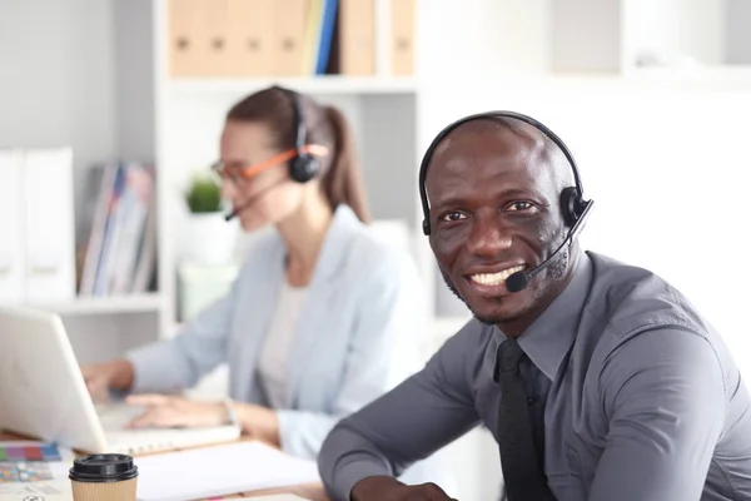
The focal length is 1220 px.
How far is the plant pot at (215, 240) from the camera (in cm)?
325.0
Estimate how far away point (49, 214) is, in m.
3.06
